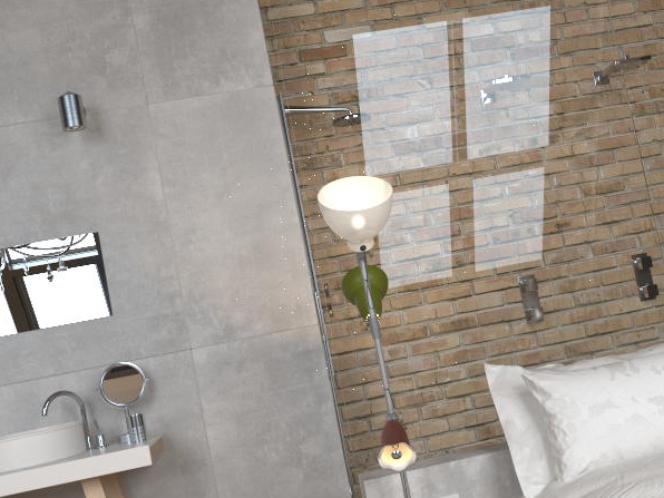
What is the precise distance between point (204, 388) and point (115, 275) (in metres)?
0.64

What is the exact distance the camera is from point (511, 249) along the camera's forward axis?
3972mm

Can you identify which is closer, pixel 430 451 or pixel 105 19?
pixel 430 451

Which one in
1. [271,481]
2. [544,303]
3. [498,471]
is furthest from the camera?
[271,481]

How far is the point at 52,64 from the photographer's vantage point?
14.9 ft

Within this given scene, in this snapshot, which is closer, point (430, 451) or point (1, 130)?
point (430, 451)

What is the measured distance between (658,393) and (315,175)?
155 cm

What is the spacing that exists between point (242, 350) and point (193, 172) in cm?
84

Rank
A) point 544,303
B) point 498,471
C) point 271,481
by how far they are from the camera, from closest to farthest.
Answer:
point 498,471
point 544,303
point 271,481

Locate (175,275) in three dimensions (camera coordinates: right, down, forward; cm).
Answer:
(-70, 12, 450)

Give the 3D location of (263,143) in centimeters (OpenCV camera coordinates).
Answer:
(-31, -49, 458)

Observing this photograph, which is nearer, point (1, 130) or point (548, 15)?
point (548, 15)

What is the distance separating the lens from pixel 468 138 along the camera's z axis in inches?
158

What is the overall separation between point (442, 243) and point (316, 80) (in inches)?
32.6

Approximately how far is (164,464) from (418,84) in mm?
1986

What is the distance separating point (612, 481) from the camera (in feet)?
10.1

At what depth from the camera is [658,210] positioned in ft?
13.3

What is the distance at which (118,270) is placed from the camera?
4.48 meters

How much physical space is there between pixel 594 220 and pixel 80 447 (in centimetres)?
229

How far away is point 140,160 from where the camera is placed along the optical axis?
14.9 feet

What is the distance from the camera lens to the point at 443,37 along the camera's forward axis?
4.04 m

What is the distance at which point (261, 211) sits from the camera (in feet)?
14.9

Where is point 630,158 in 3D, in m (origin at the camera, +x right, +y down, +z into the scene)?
(1.24, -0.38, 4.05)
